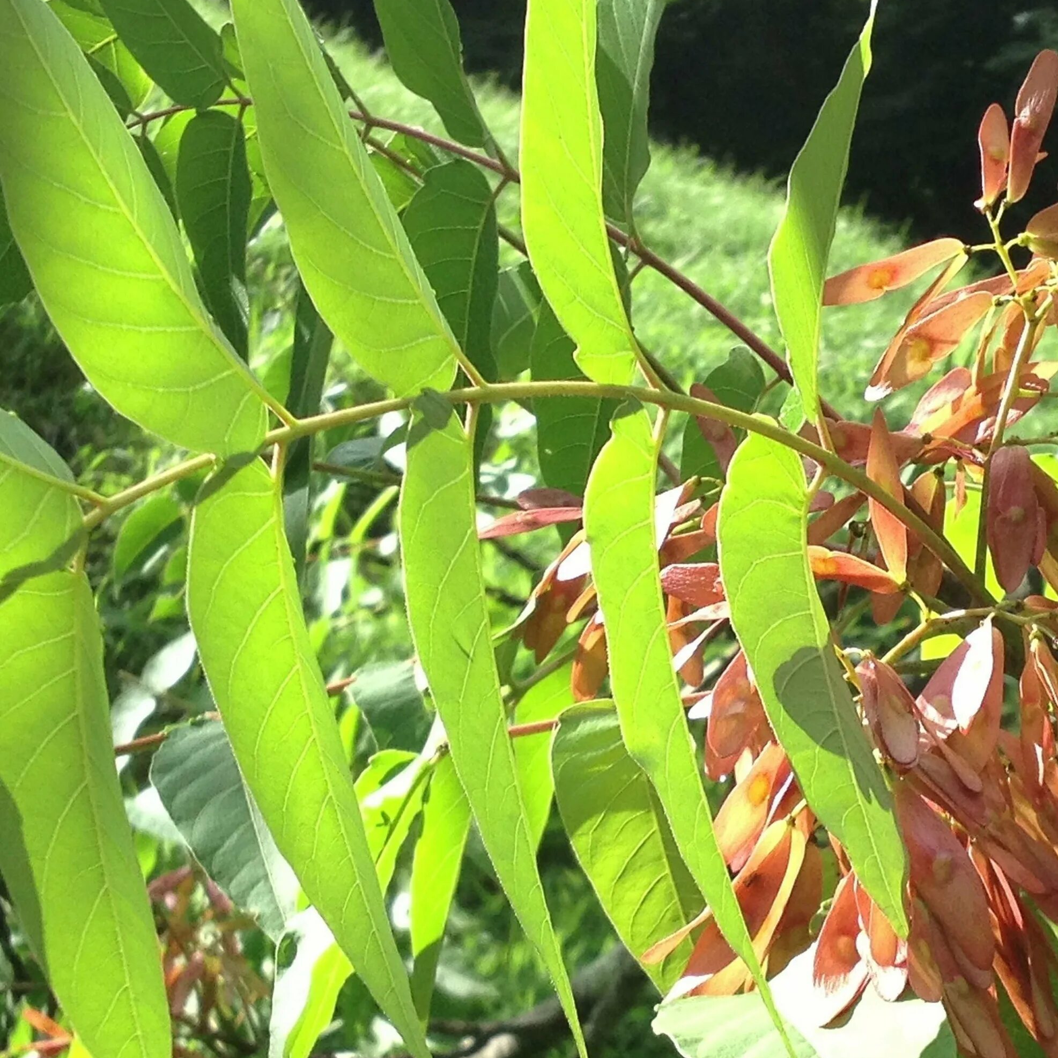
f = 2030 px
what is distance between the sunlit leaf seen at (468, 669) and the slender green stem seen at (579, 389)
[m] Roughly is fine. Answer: around 0.06 m
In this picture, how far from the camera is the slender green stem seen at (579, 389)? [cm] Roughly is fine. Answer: around 41 cm
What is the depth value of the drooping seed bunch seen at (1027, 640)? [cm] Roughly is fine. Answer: around 46 cm
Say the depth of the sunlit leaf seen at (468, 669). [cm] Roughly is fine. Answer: around 39 cm
